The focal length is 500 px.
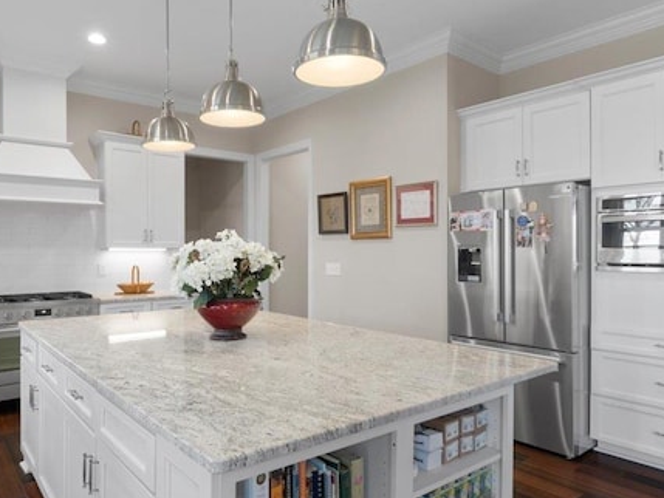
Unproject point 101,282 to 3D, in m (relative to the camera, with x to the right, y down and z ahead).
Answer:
(-2.26, 0.33, 4.65)

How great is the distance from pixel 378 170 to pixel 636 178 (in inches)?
74.8

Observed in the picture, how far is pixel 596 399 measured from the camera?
3.25 meters

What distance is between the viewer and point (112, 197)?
4.46 meters

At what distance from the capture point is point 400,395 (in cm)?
143

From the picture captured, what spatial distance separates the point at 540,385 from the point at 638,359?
0.56m

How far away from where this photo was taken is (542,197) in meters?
3.31

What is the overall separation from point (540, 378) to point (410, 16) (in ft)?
8.46

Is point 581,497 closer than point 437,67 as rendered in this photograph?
Yes

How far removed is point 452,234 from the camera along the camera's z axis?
3.77 m

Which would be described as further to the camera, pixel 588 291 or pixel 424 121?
pixel 424 121

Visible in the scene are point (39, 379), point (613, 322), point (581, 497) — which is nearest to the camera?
point (39, 379)

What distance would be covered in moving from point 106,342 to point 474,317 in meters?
2.51

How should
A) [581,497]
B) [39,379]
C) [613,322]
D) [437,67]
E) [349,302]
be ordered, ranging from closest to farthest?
[39,379]
[581,497]
[613,322]
[437,67]
[349,302]

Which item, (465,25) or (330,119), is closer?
(465,25)

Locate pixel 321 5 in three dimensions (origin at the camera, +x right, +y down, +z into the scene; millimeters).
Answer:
(-82, -1623, 3317)

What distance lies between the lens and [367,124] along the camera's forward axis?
14.6ft

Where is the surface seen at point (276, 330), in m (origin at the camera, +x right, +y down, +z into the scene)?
(-0.29, 0.41, 2.51)

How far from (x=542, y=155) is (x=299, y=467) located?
9.67 ft

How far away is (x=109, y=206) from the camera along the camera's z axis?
4434mm

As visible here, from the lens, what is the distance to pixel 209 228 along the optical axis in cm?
696

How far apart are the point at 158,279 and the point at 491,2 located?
3827 millimetres

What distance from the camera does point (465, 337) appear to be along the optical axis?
12.1ft
